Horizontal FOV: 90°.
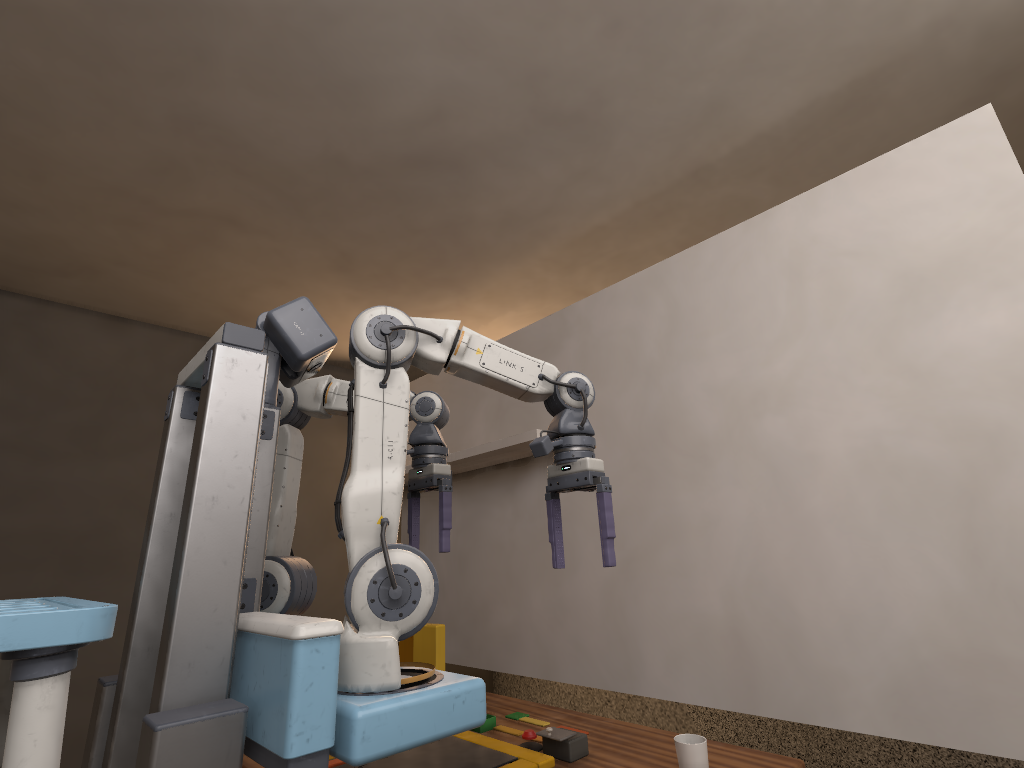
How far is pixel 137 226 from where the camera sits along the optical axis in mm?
2132

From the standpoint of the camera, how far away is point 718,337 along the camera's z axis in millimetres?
1826

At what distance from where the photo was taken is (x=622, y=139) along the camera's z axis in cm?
180.4

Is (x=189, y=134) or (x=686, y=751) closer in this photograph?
(x=686, y=751)

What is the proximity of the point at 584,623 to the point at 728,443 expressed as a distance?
2.961 ft

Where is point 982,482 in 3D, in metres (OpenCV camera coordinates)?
(1.153, 0.241, 1.253)

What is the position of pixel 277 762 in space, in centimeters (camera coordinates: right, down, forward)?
(-21.6, 34.8, 47.0)

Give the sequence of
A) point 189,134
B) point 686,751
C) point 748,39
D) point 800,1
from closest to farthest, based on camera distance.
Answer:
point 686,751
point 800,1
point 748,39
point 189,134

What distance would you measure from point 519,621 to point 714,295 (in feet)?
5.19

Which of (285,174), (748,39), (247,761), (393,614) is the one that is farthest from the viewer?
(285,174)

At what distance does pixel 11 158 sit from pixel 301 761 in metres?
2.30

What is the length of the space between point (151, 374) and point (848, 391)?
3328 mm

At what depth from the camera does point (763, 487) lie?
1618 millimetres

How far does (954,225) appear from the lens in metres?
1.39

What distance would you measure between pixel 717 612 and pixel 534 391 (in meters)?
1.30

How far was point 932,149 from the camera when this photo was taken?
4.806 feet

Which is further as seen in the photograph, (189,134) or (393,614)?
(189,134)

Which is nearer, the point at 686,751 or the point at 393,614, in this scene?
the point at 393,614

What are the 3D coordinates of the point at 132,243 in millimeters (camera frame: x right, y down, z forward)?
(-1662, -615, 2238)

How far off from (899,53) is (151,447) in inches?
143.13

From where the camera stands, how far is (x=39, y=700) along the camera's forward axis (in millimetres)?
373

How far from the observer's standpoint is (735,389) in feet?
5.72

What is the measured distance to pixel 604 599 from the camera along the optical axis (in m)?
1.95
